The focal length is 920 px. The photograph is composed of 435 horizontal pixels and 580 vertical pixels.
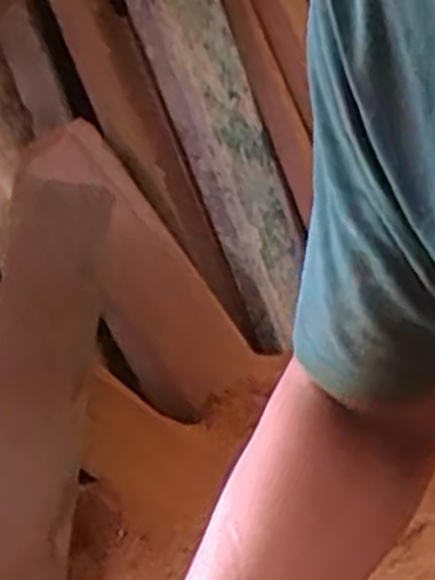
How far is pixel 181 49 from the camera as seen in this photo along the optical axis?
119.1 cm

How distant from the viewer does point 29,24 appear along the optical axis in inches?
50.89

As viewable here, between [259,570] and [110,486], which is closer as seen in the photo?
[259,570]

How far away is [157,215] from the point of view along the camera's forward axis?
1.199 m

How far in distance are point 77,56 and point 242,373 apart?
45.2 centimetres

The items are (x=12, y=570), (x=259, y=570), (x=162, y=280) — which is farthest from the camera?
(x=162, y=280)

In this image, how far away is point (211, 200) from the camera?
1.218 metres

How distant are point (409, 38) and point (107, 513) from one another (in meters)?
0.908

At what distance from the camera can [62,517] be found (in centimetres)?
110.7

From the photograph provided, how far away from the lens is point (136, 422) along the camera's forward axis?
115.8 cm

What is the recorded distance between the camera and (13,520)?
1057 mm

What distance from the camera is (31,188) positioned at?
45.89 inches

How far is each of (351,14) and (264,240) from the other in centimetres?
90.6

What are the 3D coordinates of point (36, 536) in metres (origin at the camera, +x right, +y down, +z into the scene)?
(-0.211, 0.289, 1.085)

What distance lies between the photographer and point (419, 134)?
1.025 ft

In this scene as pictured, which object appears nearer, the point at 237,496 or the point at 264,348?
the point at 237,496

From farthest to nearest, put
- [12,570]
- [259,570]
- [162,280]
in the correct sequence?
1. [162,280]
2. [12,570]
3. [259,570]

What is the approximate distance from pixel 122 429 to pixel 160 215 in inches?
10.91

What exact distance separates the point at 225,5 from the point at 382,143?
0.975 metres

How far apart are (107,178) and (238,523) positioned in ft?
2.544

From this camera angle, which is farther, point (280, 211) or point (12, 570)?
point (280, 211)

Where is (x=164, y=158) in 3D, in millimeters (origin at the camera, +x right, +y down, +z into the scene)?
(-65, -165, 1200)

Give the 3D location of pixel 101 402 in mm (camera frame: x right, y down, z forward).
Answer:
(-140, 138, 1131)
